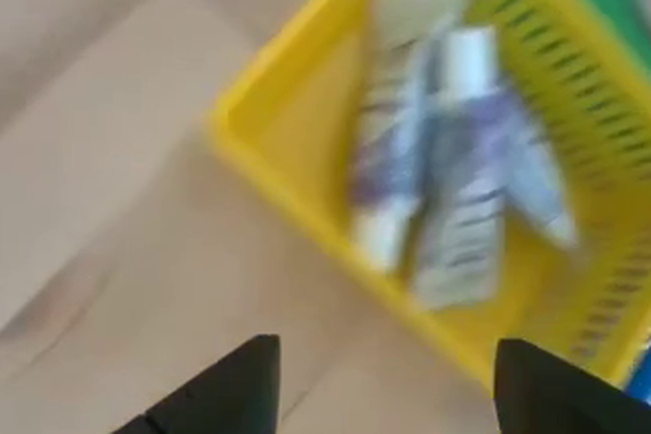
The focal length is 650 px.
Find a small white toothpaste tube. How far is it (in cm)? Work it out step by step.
Pixel: (458, 249)
Endpoints: (453, 305), (481, 28)
Span in pixels = √((481 - 453)² + (305 - 28)²) = 278 px
Real span ≈ 9.8 cm
Depth = focal length · real span / span in pixels = 650 · 9.8 / 278 = 22.9 cm
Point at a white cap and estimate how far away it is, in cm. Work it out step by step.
Pixel: (468, 83)
Endpoints: (468, 29), (468, 99)
Span in pixels = 99 - 29 = 70 px
Real span ≈ 2.3 cm
Depth = focal length · real span / span in pixels = 650 · 2.3 / 70 = 21.4 cm
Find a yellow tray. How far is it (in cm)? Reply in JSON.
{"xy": [582, 305], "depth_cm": 24.1}
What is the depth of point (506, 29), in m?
0.223
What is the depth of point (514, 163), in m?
0.231
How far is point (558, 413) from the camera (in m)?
0.082
